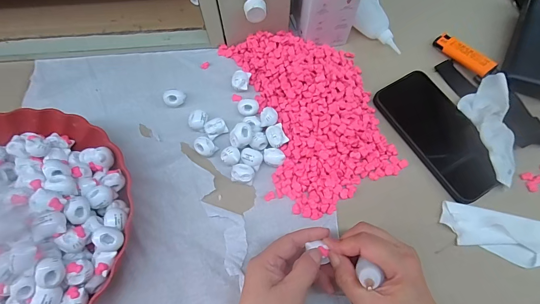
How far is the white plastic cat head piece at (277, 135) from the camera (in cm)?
34.8
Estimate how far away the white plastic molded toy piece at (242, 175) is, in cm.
34.1
